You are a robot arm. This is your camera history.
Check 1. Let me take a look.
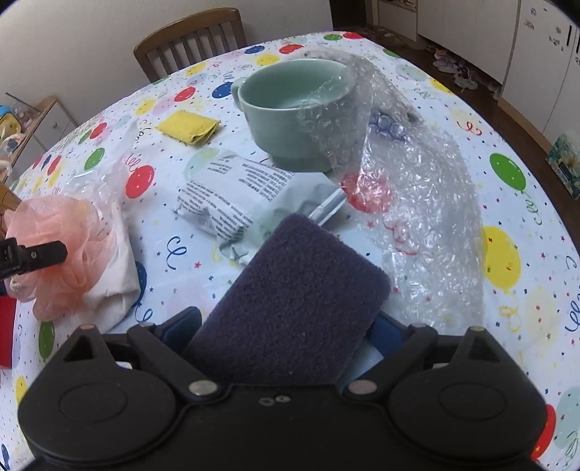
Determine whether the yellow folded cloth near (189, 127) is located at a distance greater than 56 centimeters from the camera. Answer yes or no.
no
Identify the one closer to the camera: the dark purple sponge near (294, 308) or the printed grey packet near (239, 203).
dark purple sponge
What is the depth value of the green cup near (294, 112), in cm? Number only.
15.2
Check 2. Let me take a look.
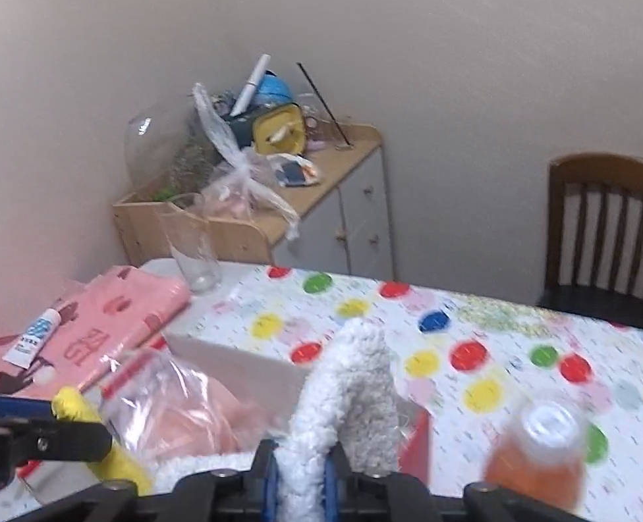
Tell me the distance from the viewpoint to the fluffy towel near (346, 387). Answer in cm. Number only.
13.8
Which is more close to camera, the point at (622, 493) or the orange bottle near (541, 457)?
orange bottle near (541, 457)
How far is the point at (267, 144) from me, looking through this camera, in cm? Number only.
104.4
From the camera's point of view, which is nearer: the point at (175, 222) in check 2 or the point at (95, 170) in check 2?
point at (175, 222) in check 2
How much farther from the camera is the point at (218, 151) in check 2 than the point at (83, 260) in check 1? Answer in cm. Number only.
76.9
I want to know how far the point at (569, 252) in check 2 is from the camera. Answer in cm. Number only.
116.3
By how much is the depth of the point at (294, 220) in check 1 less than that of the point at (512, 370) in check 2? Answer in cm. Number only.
38.2
